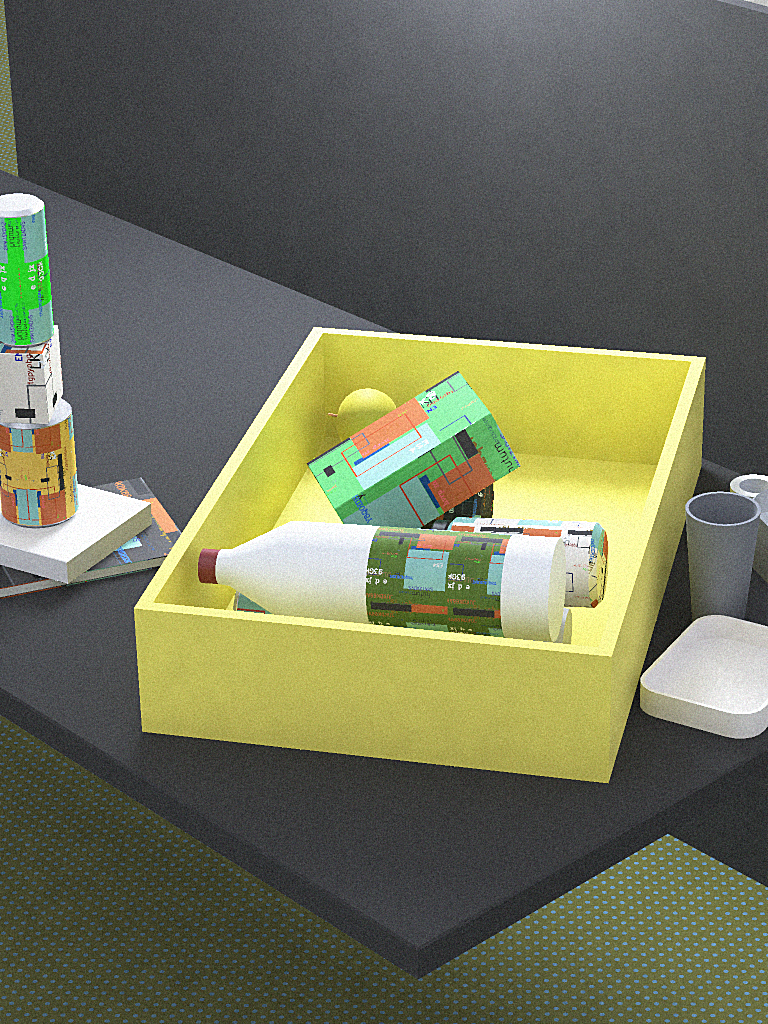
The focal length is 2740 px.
- I'd like the distance from the camera to the spot at pixel (150,609).
- 2.27 meters
- Is the spot at pixel (342,120) or the can at (24,273) the nearer one?
- The can at (24,273)
- what depth is the cup at (721,552) at
- 2.42 meters
